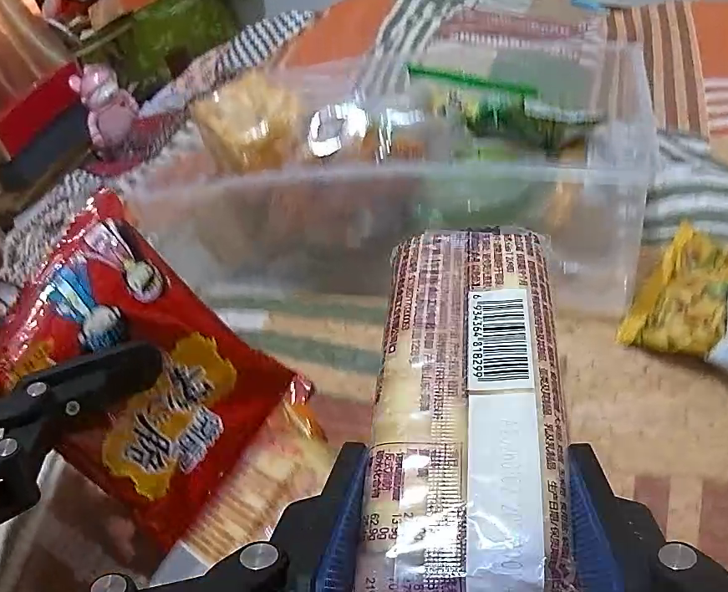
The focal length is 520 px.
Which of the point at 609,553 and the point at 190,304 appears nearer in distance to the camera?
the point at 609,553

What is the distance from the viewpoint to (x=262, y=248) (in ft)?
0.838

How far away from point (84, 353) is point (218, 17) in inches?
71.60

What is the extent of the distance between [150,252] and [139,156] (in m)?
0.921

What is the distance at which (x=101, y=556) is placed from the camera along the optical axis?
17.8 cm

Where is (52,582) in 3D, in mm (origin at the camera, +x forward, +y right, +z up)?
(175, -148, -120)

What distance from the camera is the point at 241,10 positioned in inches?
66.06

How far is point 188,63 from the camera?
1.257 m

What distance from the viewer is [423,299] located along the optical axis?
13.8cm

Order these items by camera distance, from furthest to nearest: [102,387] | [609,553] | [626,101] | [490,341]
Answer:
1. [626,101]
2. [102,387]
3. [490,341]
4. [609,553]

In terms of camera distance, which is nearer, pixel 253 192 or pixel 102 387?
pixel 102 387

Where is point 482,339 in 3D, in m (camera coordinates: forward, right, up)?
(0.123, 0.029, -0.011)

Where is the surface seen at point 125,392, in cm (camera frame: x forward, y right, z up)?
(16.1, -8.3, -3.1)

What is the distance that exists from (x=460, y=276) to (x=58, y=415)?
128 mm

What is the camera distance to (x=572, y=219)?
6.87 inches

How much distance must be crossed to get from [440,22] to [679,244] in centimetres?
51.9

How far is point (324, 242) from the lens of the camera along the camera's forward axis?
23.5 centimetres

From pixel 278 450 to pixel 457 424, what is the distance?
0.104 meters

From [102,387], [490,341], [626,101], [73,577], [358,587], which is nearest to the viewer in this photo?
[358,587]

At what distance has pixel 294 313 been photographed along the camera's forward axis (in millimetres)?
252

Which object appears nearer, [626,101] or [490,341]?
[490,341]

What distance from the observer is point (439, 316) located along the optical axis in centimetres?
13.2

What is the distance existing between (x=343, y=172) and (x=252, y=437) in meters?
0.110
